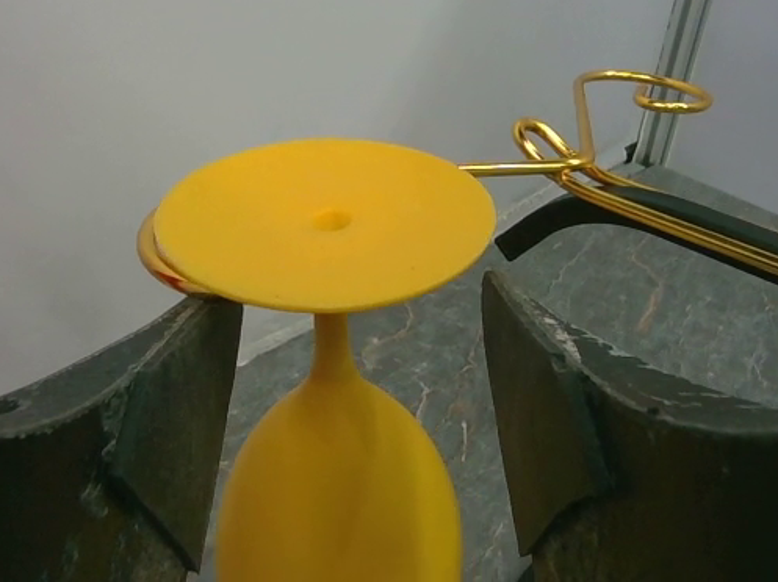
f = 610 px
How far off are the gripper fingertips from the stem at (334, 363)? 20 mm
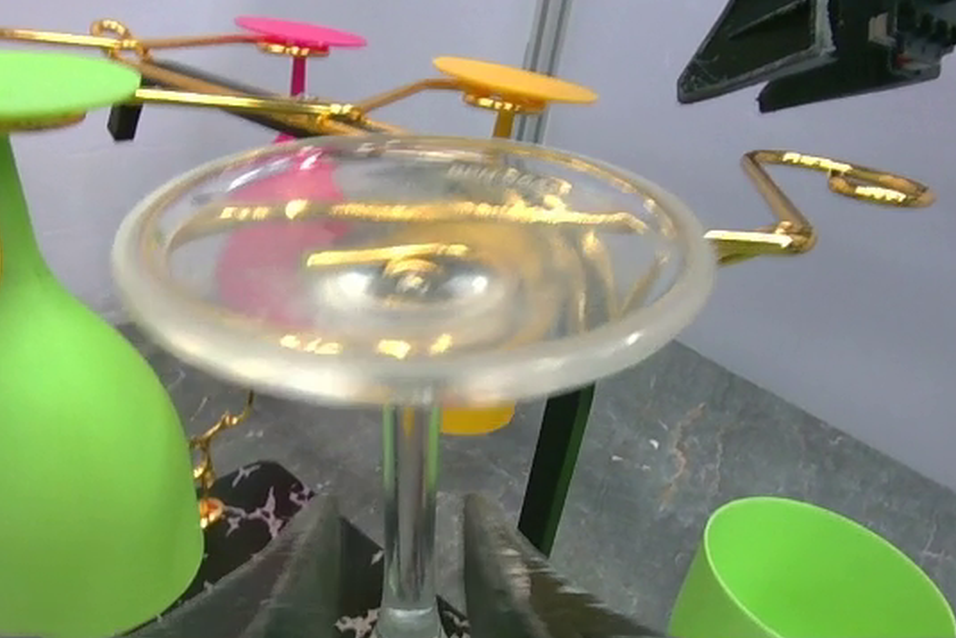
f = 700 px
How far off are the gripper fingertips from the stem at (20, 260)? 131 mm
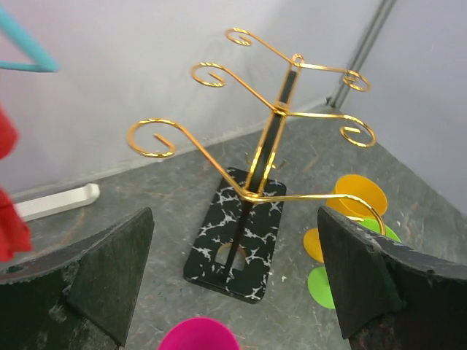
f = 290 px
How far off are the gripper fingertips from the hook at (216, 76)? 417 mm
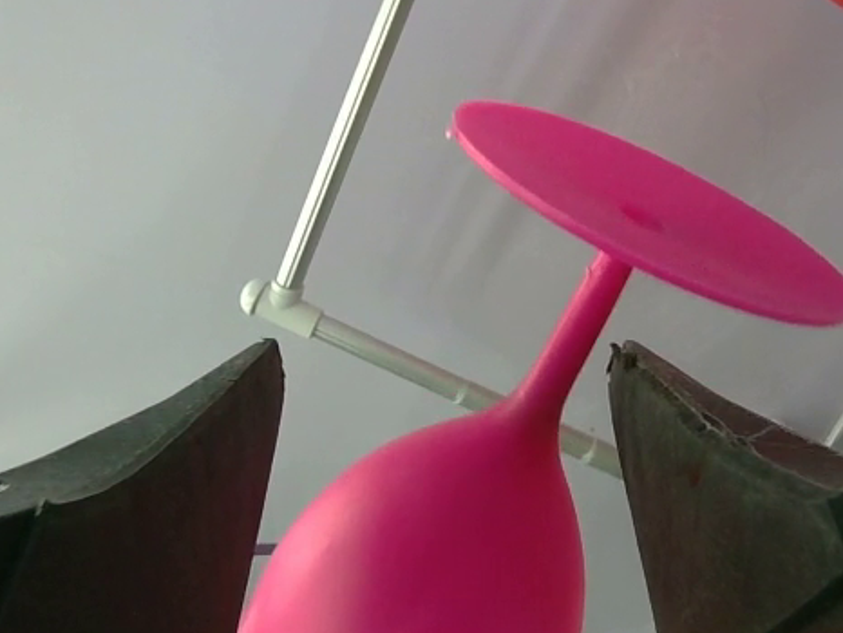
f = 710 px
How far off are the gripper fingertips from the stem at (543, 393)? 22 mm
